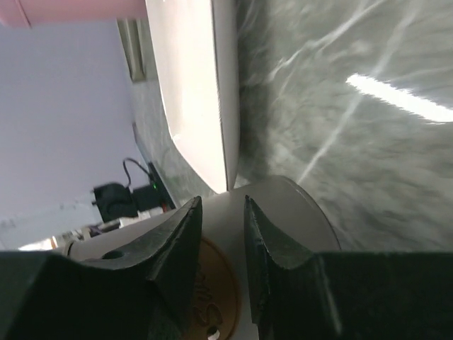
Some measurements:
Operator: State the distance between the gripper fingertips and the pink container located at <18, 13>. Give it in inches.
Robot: About 10.5 inches straight-line.
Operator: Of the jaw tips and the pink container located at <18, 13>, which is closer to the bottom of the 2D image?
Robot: The jaw tips are closer to the bottom edge than the pink container located at <18, 13>.
